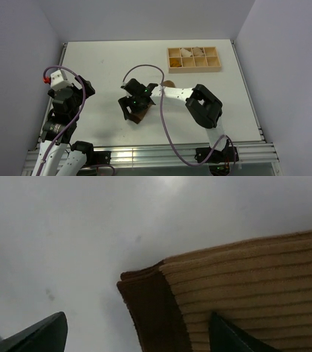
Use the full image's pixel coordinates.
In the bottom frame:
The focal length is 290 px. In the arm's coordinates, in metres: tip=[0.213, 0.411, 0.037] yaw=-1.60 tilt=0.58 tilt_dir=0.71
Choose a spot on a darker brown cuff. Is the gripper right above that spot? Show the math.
Darker brown cuff: pixel (160, 323)
Going straight down, the gripper lands at: (151, 304)
Error right in the picture ≈ 0.005 m
Error up in the picture ≈ -0.012 m
Picture right, in the arm's axes = (cos(yaw), sin(yaw)) = (cos(-1.60), sin(-1.60)) = (-0.029, -1.000)
Picture up, in the arm's axes = (-sin(yaw), cos(yaw)) = (1.000, -0.029)
Move = error right × picture right + error up × picture up = 0.005 × (-0.029, -1.000) + (-0.012) × (1.000, -0.029) = (-0.012, -0.005) m
New position = tip + move = (0.213, 0.411) + (-0.012, -0.005) = (0.201, 0.406) m
Length of the move = √((-0.012)² + (-0.005)²) = 0.013 m
Lined up (within 0.02 m)? 0.013 < 0.02, so yes
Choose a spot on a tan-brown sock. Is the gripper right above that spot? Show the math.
Tan-brown sock: pixel (275, 300)
Going straight down, the gripper lands at: (151, 304)
Error right in the picture ≈ 0.062 m
Error up in the picture ≈ 0.016 m
Picture right, in the arm's axes = (cos(yaw), sin(yaw)) = (cos(-1.60), sin(-1.60)) = (-0.029, -1.000)
Picture up, in the arm's axes = (-sin(yaw), cos(yaw)) = (1.000, -0.029)
Move = error right × picture right + error up × picture up = 0.062 × (-0.029, -1.000) + 0.016 × (1.000, -0.029) = (0.014, -0.062) m
New position = tip + move = (0.213, 0.411) + (0.014, -0.062) = (0.227, 0.349) m
Length of the move = √(0.014² + (-0.062)²) = 0.064 m
Lined up (within 0.02 m)? 0.064 ≥ 0.02, so no
